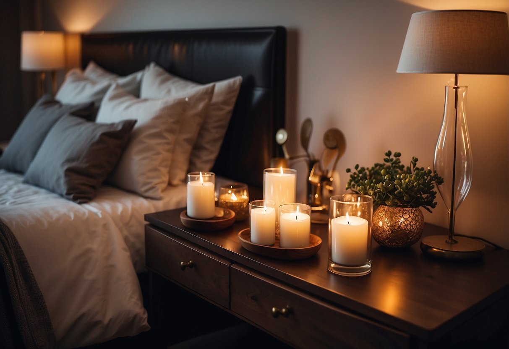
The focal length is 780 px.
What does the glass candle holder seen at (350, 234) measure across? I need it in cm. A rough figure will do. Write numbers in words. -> eleven centimetres
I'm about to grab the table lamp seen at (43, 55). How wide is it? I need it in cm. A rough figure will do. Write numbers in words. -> twenty-four centimetres
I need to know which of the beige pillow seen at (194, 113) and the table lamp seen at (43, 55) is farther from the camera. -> the table lamp
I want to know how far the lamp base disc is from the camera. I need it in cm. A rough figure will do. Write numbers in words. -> two hundred twenty-two centimetres
